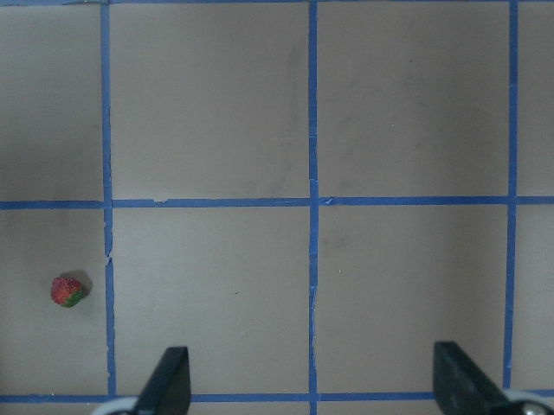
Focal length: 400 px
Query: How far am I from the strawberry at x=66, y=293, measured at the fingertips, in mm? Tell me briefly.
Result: Around 384 millimeters, I'd say.
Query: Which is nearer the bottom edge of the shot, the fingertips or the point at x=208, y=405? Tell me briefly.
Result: The point at x=208, y=405 is nearer the bottom of the shot than the fingertips.
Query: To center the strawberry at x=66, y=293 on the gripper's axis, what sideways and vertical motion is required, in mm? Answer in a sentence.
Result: It's 253 millimeters left and 67 millimeters down in the gripper's frame.
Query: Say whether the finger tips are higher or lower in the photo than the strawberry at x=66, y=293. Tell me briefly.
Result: In the photo, the finger tips appear lower than the strawberry at x=66, y=293.
